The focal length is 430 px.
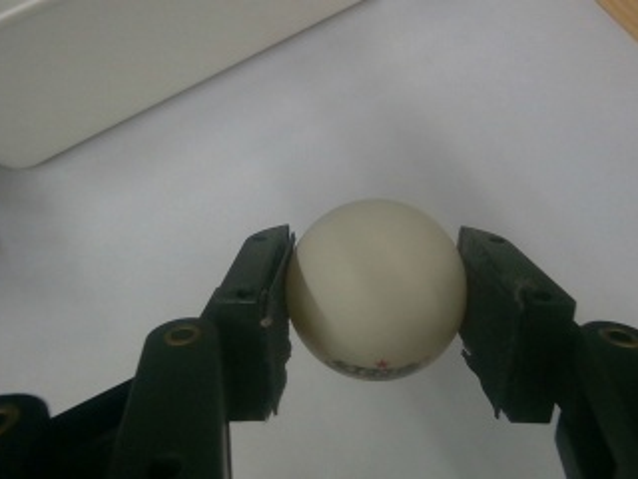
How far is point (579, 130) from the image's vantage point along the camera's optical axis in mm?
259

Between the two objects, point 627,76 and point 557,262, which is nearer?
point 557,262

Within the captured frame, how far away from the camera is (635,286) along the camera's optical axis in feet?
0.762

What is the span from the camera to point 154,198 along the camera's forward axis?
9.93 inches

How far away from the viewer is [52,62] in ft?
0.652

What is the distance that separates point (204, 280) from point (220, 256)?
0.016 metres

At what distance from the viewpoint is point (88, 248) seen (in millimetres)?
245

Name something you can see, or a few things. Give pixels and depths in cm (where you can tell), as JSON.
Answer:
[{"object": "white table sheet", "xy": [549, 130], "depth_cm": 26.0}, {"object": "cream-white ball", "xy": [377, 290]}]

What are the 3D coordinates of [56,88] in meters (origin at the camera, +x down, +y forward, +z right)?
(-0.073, 0.212, -0.127)

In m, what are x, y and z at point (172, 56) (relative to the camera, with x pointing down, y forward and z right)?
(-0.098, 0.234, -0.079)

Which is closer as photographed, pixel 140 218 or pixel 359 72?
pixel 140 218

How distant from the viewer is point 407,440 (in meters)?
0.214

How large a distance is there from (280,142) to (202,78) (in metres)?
0.061

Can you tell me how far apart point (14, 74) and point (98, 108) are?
0.047m

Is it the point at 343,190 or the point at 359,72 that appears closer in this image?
the point at 343,190

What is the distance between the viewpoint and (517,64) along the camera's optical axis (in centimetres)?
27.3

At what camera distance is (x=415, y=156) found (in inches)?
10.09

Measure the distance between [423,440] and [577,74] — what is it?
0.790 ft
